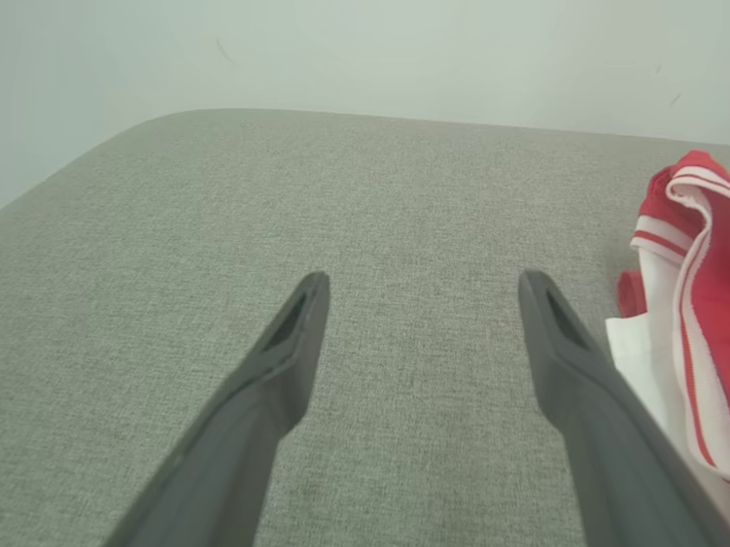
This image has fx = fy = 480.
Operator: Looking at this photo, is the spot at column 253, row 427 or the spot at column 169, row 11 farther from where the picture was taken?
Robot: spot at column 169, row 11
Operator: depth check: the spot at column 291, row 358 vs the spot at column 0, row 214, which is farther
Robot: spot at column 0, row 214
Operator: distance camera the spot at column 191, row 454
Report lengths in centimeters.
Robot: 6.7
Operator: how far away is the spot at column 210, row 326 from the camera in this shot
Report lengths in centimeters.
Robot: 23.7
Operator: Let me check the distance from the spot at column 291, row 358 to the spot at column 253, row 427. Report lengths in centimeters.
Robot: 1.4
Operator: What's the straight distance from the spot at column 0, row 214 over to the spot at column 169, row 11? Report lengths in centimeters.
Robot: 38.6
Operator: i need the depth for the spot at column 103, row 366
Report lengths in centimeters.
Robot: 22.5
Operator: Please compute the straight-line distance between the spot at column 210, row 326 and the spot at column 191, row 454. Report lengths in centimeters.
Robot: 17.7
